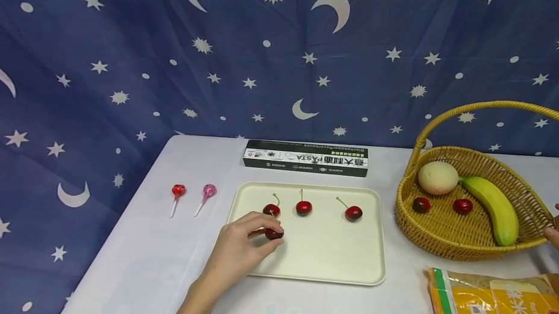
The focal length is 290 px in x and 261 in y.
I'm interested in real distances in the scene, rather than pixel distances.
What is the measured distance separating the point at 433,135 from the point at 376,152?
14.2 centimetres

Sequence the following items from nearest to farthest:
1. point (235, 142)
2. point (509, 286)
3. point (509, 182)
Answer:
point (509, 286)
point (509, 182)
point (235, 142)

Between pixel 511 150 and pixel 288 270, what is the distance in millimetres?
630

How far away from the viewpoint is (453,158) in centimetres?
59.2

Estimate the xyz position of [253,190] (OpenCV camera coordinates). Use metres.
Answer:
(-0.055, 0.082, 0.622)

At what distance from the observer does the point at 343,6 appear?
45.2cm

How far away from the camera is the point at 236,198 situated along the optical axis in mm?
615

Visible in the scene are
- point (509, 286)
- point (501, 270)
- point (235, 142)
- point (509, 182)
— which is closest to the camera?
point (509, 286)

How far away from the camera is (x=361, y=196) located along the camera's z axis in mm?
596

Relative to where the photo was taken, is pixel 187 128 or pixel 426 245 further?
pixel 187 128

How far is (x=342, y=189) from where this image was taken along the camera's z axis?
610mm

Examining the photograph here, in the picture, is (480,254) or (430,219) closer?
(480,254)

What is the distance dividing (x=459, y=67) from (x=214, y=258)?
562 mm

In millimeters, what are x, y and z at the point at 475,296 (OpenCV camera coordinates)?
(305, 242, 417)

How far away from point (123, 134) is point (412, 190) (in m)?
0.643

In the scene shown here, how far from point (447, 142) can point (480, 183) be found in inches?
5.64

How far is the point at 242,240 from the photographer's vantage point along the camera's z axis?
41.9 cm

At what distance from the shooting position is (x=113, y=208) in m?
0.626

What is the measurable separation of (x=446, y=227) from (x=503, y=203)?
11.4 centimetres

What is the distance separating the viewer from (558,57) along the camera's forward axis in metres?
0.477

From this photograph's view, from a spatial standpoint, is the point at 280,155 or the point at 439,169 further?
the point at 280,155

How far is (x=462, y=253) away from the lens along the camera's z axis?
44.7 cm

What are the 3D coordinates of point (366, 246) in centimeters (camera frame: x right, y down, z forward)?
(16.2, 18.5, 51.7)
